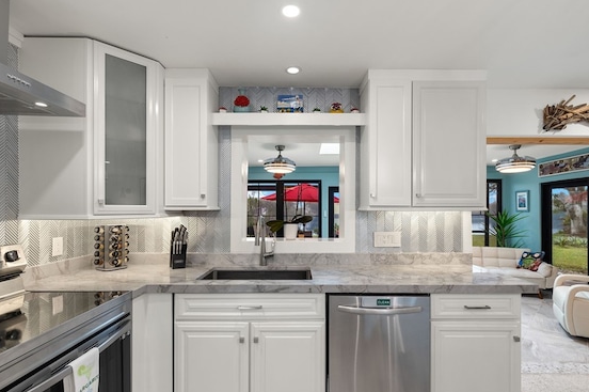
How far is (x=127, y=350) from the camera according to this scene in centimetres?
186

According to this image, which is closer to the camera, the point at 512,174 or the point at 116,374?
the point at 116,374

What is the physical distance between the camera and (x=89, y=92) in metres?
2.10

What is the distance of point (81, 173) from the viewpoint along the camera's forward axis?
2.05 m

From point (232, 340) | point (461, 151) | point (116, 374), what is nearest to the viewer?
point (116, 374)

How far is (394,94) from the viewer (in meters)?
2.51

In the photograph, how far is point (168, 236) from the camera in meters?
2.78

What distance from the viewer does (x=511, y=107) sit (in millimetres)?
2905

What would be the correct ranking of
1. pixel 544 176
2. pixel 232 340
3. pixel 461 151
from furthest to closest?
pixel 544 176 > pixel 461 151 > pixel 232 340

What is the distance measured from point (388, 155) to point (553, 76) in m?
1.35

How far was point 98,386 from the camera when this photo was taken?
1587 millimetres

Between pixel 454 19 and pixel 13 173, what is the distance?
2.50 metres

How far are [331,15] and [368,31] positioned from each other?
10.7 inches

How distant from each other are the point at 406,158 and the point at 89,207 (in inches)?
78.2

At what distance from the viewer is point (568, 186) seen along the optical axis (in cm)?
579

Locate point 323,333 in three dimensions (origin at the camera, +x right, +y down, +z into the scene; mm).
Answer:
(172, 803, 2099)

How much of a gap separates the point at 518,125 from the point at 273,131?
6.33 ft

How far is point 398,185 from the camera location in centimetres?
250

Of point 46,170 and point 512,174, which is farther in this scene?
point 512,174

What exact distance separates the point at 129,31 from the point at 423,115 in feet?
6.14

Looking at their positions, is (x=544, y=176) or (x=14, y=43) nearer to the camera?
(x=14, y=43)

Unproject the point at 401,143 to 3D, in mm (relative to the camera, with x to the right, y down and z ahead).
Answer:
(734, -355, 2501)

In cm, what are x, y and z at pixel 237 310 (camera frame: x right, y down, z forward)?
(-33, 66, 210)
